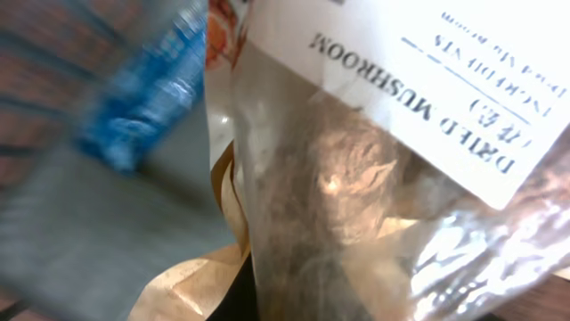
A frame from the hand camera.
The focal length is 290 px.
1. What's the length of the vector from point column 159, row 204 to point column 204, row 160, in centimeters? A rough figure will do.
I get 5 cm.
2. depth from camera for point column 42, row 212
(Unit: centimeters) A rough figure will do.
Around 24 cm.
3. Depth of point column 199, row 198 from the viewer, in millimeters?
Somewhere near 261 mm.
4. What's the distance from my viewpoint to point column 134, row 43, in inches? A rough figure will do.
Estimated at 9 in.
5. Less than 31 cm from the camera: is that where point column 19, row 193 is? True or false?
true
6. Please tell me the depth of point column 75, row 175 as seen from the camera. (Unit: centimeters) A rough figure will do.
Somewhere near 24 cm.
